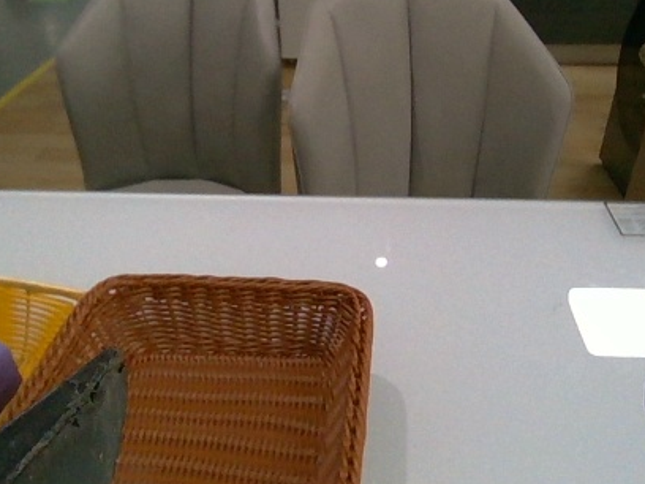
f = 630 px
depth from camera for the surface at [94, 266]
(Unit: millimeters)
693 millimeters
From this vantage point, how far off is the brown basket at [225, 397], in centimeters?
51.1 centimeters
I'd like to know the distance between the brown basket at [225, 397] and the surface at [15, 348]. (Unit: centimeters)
20.3 centimeters
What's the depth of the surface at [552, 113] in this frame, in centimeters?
100.5 centimeters
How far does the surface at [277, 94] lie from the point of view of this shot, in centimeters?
115.6 centimeters
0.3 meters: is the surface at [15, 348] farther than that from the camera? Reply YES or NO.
YES
